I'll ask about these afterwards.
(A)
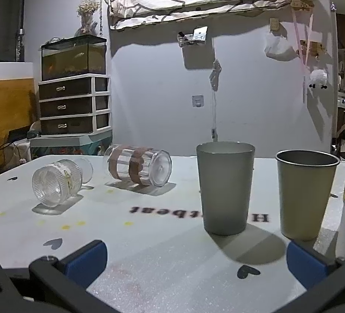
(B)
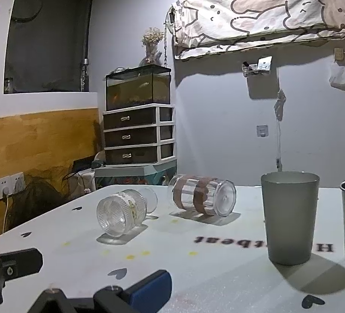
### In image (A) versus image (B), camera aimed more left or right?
right

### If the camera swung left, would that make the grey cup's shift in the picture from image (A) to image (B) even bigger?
yes

